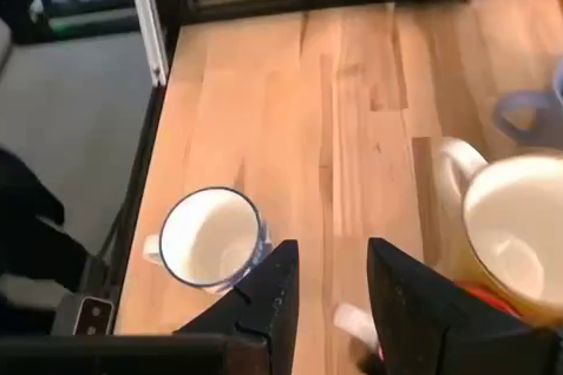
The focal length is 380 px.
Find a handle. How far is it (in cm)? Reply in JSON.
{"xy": [462, 159], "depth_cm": 24.7}
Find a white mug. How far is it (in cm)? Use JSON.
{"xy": [210, 243], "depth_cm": 32.4}
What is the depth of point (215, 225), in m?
0.33
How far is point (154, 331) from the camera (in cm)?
38.4
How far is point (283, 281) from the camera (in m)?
0.08
